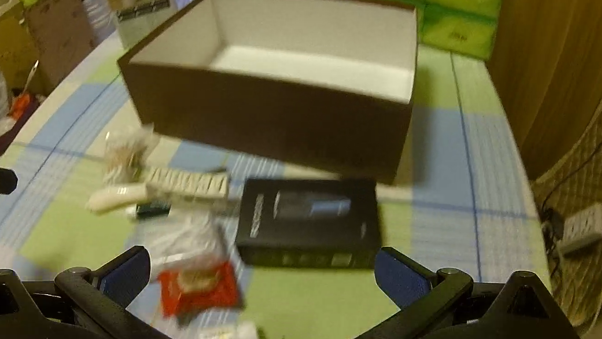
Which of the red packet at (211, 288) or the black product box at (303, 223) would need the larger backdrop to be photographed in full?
the black product box

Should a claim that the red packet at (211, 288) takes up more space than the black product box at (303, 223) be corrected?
yes

